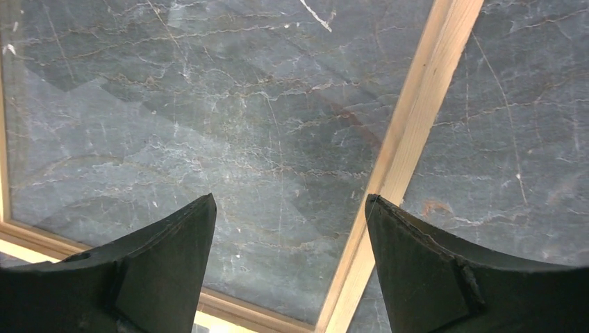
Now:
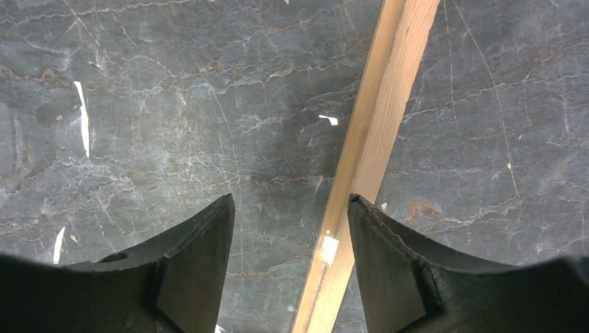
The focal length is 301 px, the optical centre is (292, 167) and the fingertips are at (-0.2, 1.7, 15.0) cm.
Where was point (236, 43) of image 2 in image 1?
[288, 61]
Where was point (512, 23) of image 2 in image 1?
[526, 52]
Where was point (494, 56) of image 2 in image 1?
[508, 79]
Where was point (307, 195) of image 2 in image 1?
[336, 187]
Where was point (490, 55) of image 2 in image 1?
[504, 78]
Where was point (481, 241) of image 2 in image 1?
[488, 241]
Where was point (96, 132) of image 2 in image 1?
[178, 125]
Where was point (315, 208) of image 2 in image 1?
[342, 197]
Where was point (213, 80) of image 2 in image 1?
[268, 90]
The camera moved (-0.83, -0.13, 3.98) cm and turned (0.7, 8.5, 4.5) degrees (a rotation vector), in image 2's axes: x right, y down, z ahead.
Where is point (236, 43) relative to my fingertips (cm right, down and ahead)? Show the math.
Match in image 1: (288, 61)
Lens distortion: small
With the camera's turn undone = (288, 61) rotated by (-0.7, -8.5, -4.5) degrees = (235, 66)
Shift in y = 66 − 43 = 23 px
Pixels from centre = 66 − 167 = -101 px
Depth = (focal length × move down − pixels from centre × move ahead) / shift = (301 × (-0.13) − (-101) × 3.98) / 23 = (-39.13 − (-401.98)) / 23 = 362.85 / 23 = 15.8 cm
Right of the camera = (x − centre x) × depth / focal length = (236 − 292) × 15.8 / 301 = -2.9 cm
Down from the camera = (y − centre y) × depth / focal length = (43 − 167) × 15.8 / 301 = -6.5 cm
From the fingertips = (right, down, depth) − fingertips = (-2.9, -6.5, 15.8) − (-0.2, 1.7, 15.0) = (-2.7, -8.2, 0.8) cm
Between the fingers? no
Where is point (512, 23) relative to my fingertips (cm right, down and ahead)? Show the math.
Match in image 1: (526, 52)
Lens distortion: small
With the camera's turn undone = (526, 52) rotated by (-0.7, -8.5, -4.5) degrees = (452, 52)
Shift in x = 452 − 512 = -60 px
Pixels from centre = 452 − 292 = 160 px
Depth = (focal length × move right − pixels from centre × move ahead) / shift = (301 × (-0.83) − 160 × 3.98) / (-60) = (-249.83 − 636.8) / (-60) = -886.63 / (-60) = 14.8 cm
Right of the camera = (x − centre x) × depth / focal length = (512 − 292) × 14.8 / 301 = 10.8 cm
Down from the camera = (y − centre y) × depth / focal length = (23 − 167) × 14.8 / 301 = -7.1 cm
From the fingertips = (right, down, depth) − fingertips = (10.8, -7.1, 14.8) − (-0.2, 1.7, 15.0) = (11.0, -8.8, -0.2) cm
Between the fingers? no
